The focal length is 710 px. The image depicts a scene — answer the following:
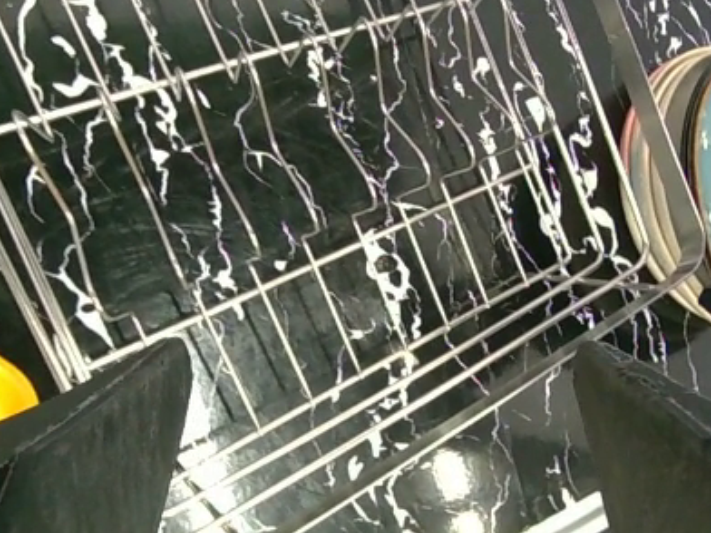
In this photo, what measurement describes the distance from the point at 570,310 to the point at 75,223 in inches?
12.09

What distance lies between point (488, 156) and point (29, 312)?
0.276m

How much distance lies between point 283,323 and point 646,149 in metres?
0.268

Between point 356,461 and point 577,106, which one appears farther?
point 577,106

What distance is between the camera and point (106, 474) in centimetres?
10.6

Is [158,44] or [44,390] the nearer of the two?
[44,390]

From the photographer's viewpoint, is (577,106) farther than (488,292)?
Yes

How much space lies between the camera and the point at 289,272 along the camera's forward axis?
378 millimetres

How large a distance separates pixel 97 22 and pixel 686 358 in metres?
0.439

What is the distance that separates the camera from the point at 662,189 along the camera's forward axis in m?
0.440

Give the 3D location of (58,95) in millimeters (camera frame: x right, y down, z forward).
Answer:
(-141, -82, 344)

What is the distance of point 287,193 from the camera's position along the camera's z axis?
387 mm

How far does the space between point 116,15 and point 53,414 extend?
0.308m

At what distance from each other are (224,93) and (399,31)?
12.0cm

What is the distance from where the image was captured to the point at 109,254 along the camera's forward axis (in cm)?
34.6

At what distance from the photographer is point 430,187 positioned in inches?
16.78

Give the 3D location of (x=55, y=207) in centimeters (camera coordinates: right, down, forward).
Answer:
(-14.0, -2.8, 33.8)

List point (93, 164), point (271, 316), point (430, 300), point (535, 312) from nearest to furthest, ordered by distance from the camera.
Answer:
point (93, 164), point (271, 316), point (430, 300), point (535, 312)

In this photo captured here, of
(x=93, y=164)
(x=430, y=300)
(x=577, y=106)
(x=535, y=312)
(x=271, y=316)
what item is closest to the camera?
(x=93, y=164)

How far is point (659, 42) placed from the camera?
0.527m

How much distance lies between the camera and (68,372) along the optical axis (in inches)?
13.07

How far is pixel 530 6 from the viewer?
0.477 meters

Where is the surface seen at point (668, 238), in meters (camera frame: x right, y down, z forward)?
(0.206, -0.018, 0.454)
